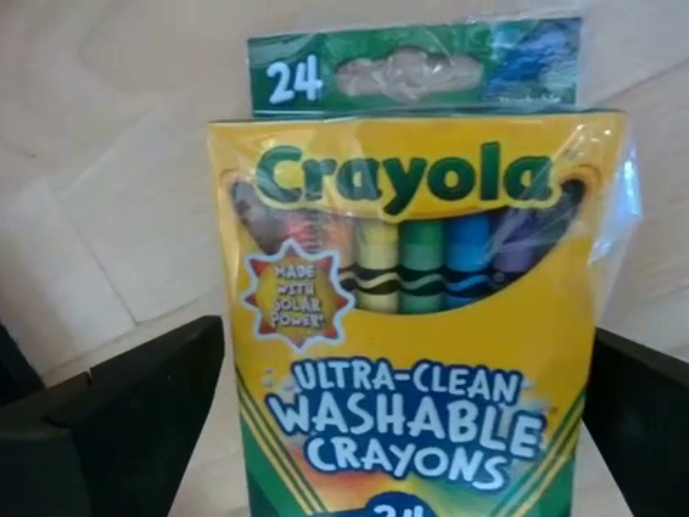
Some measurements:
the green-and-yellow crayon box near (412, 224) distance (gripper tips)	4.0 centimetres
